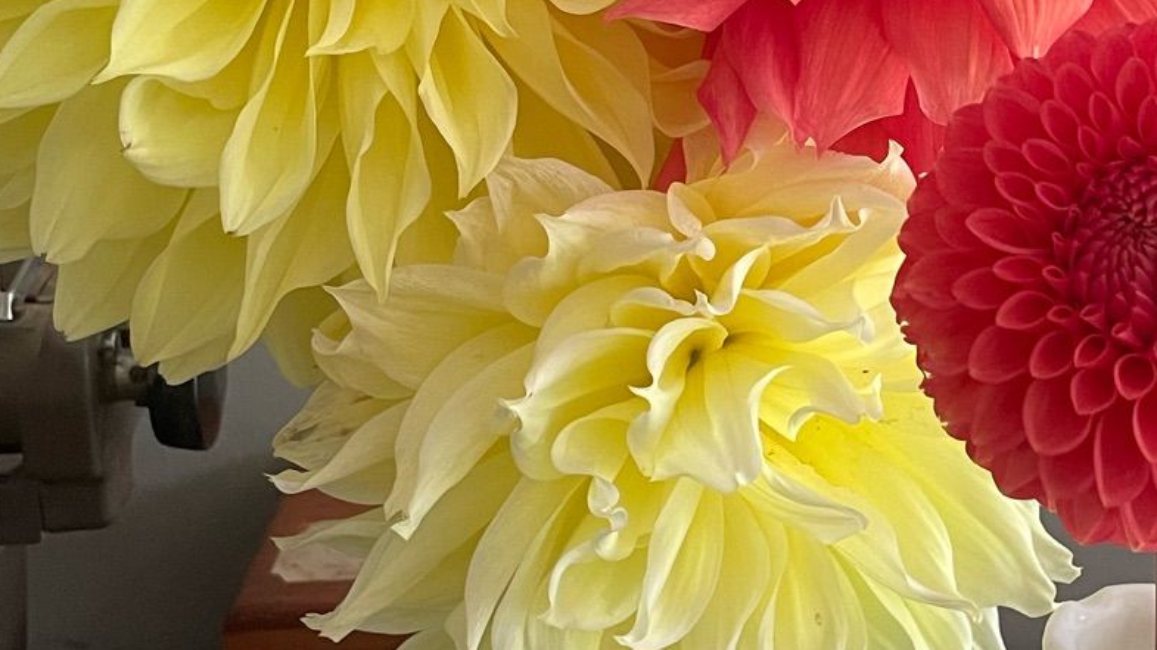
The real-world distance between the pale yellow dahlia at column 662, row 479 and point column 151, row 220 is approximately 10.4 centimeters.
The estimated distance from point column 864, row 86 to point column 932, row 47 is 1.3 centimeters.
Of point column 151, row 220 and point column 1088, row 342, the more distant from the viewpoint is point column 151, row 220.
